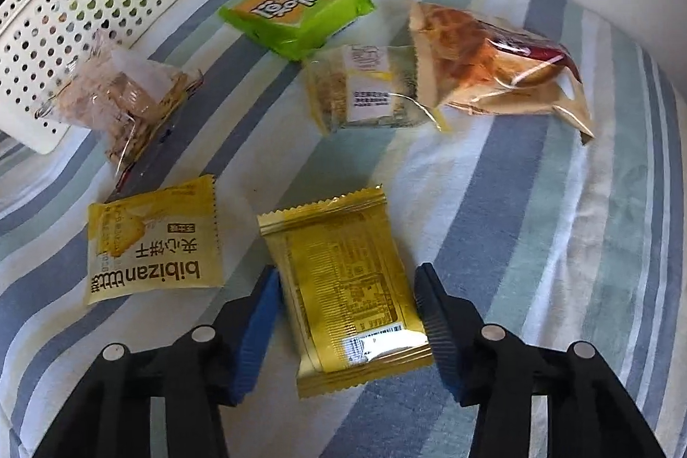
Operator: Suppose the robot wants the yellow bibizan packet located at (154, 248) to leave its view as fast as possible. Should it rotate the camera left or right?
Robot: Right
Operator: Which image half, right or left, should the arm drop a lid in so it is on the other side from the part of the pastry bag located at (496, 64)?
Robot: Left
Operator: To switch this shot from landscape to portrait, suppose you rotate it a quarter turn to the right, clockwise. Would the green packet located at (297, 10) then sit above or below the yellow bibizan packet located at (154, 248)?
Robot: Below
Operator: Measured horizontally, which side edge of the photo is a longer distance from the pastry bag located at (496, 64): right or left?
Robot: Left
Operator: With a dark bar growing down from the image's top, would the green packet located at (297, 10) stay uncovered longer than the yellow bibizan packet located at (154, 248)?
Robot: No
